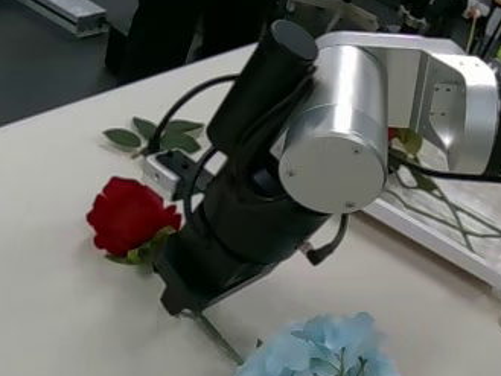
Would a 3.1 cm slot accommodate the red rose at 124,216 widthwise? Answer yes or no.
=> no
